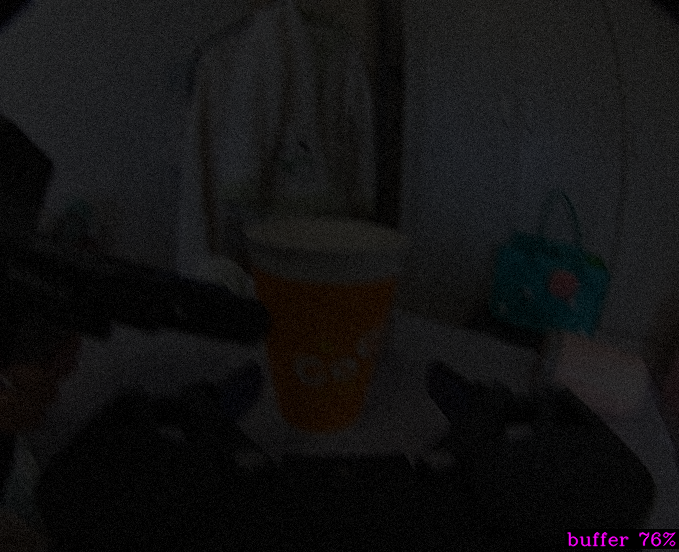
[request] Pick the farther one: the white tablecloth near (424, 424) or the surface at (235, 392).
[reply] the white tablecloth near (424, 424)
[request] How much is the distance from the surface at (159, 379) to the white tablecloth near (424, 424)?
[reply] 22.7 centimeters
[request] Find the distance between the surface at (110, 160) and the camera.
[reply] 96.0 centimeters
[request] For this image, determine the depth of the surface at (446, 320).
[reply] 98.5 centimeters
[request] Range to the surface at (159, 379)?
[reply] 24.3 centimeters
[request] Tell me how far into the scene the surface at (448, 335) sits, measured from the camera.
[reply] 34.6 centimeters
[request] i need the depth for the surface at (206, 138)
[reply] 82.2 centimeters
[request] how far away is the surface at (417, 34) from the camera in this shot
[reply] 72.1 centimeters
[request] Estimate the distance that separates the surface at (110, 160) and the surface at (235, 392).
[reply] 139.2 centimeters
